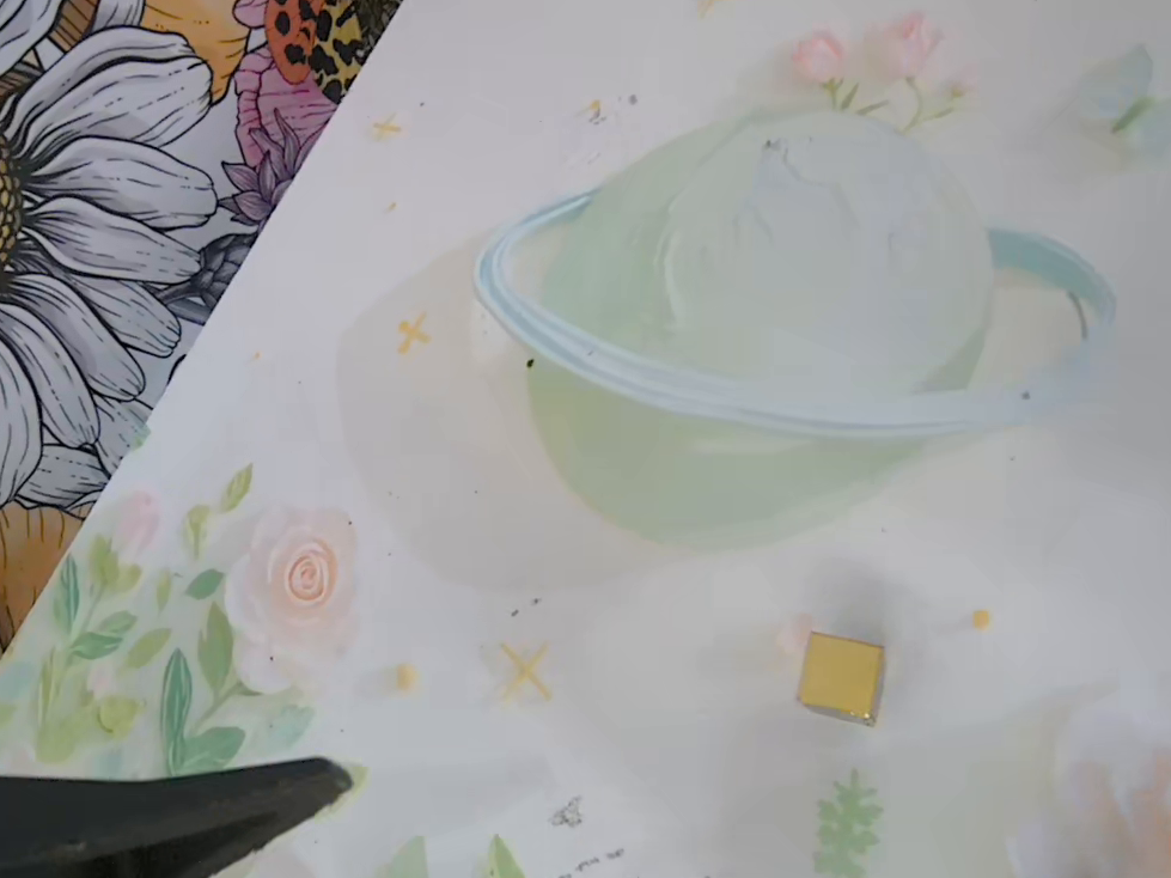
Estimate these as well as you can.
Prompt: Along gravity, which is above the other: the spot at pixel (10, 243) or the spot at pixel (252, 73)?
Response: spot at pixel (10, 243)

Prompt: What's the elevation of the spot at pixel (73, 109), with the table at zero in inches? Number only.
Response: 3.8

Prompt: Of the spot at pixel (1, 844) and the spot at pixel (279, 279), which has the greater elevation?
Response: spot at pixel (1, 844)

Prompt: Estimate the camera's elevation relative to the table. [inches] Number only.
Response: 12.7

